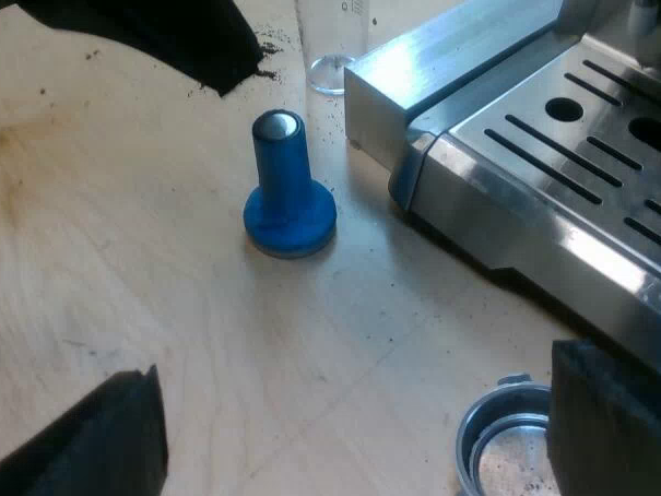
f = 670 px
Relative to the camera, the round metal holder basket at column 505, row 447 sits at a depth of 28.8 centimeters.
The tamper at column 287, row 196 has a depth from the camera of 34.0 centimeters.
The z-distance from the camera to the spot at pixel column 268, row 297 is 34.3 centimeters.
The spot at pixel column 403, row 227 has a depth from the camera of 36.9 centimeters.
The estimated depth of the spot at pixel column 543, row 473 from the camera is 28.0 centimeters.
In camera coordinates, the slotted drip tray at column 595, row 145 has a depth of 32.4 centimeters.
